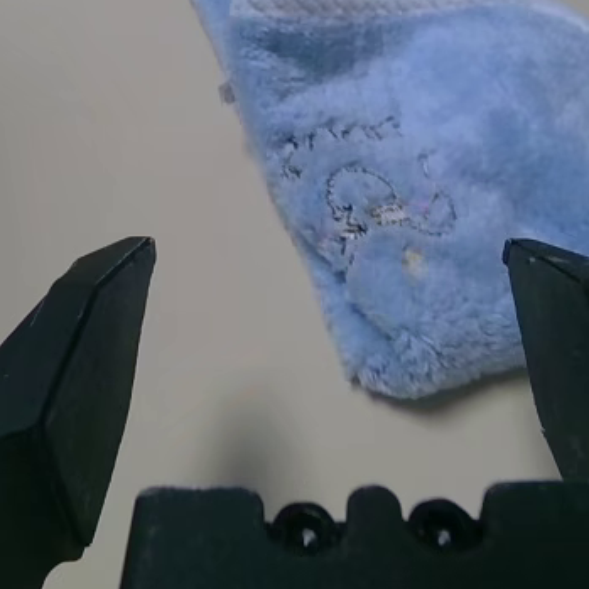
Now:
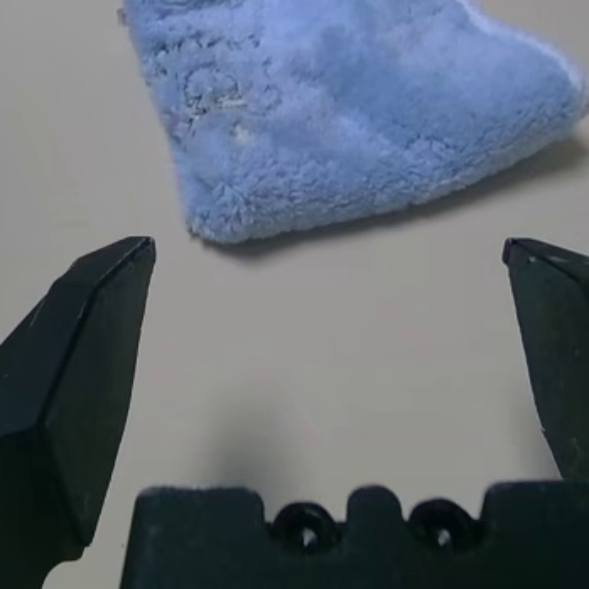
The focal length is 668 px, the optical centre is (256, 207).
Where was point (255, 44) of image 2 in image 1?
moved
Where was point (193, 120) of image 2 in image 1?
moved
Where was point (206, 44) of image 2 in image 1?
moved
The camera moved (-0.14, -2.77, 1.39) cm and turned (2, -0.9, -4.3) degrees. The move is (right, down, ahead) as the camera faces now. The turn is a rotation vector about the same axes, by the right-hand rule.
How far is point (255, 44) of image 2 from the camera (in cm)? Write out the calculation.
Same point in image 1: it moved, so can't triangulate
Depth by eye ~ 24.0 cm
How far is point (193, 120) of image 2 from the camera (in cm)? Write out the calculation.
Same point in image 1: it moved, so can't triangulate
Depth by eye ~ 22.1 cm
